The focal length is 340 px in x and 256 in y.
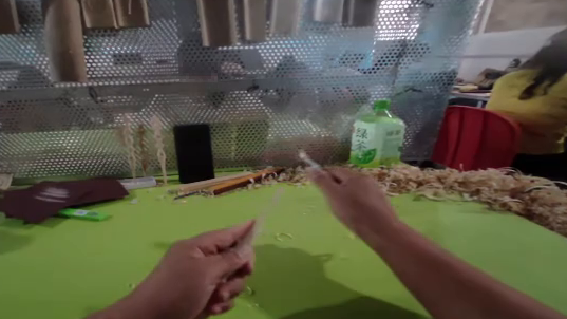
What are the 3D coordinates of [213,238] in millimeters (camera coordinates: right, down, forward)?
(-64, 96, 297)

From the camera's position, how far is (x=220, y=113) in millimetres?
1535

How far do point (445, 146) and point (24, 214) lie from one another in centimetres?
198.0

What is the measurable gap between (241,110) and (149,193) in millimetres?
986

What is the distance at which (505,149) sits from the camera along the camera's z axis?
1665 mm

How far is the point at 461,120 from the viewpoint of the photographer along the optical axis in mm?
1812

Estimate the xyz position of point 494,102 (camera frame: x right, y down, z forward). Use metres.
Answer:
(0.938, -0.345, 1.828)

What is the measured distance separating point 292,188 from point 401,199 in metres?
0.20

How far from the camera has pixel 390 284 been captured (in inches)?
16.79

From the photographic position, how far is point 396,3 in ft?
2.49

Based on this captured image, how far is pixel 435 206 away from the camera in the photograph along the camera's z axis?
0.67m

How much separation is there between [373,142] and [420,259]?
0.47m

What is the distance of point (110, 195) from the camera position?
62.3cm

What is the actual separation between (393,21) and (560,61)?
1.23m

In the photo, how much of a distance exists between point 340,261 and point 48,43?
2.161ft

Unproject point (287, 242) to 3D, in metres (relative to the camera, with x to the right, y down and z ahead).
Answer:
(0.002, 0.163, 0.506)

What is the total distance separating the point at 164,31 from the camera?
5.24m

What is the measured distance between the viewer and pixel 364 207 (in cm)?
40.5
